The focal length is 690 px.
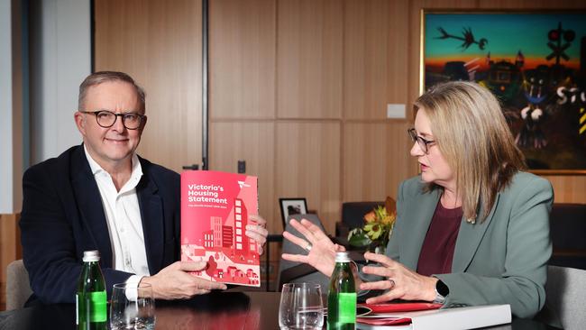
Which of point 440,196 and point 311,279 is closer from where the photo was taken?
point 440,196

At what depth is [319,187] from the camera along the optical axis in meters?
7.07

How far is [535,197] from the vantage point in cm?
219

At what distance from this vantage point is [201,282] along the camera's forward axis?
2.16 m

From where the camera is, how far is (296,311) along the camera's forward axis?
5.25 ft

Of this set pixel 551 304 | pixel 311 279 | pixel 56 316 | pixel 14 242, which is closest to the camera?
pixel 56 316

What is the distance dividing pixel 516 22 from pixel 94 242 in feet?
19.0

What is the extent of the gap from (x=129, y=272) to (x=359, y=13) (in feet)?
16.7

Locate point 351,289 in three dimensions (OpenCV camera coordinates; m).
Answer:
(0.13, 0.28, 1.57)

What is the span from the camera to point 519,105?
711cm

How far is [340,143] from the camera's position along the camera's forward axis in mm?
7059

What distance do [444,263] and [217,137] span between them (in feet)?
15.7

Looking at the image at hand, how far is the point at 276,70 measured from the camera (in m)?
6.98

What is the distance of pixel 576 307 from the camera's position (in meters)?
2.26

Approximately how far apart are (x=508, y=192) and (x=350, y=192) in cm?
484

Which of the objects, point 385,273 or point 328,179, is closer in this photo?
point 385,273

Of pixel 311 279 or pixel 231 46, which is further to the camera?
pixel 231 46

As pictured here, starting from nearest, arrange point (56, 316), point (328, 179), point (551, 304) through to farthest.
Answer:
1. point (56, 316)
2. point (551, 304)
3. point (328, 179)

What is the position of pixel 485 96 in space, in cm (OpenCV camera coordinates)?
(64, -23, 231)

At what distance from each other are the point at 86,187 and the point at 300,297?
1221 millimetres

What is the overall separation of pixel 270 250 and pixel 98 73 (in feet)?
15.5

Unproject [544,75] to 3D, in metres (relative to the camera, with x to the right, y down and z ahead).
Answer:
(2.59, -0.92, 7.11)

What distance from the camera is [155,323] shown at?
1825 mm
